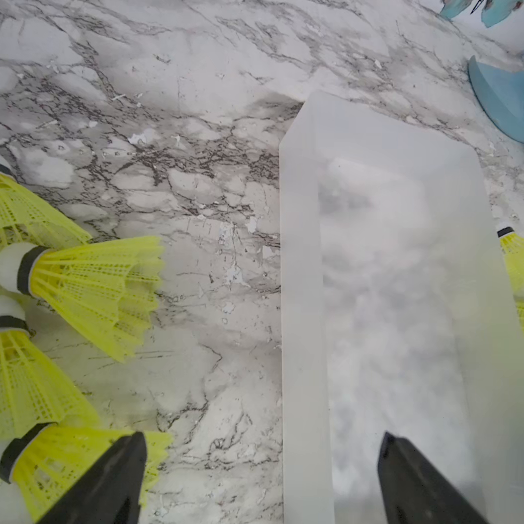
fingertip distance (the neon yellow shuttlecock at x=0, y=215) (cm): 15.1
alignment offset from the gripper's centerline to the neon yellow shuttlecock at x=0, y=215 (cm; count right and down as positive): (-12.0, -3.6)
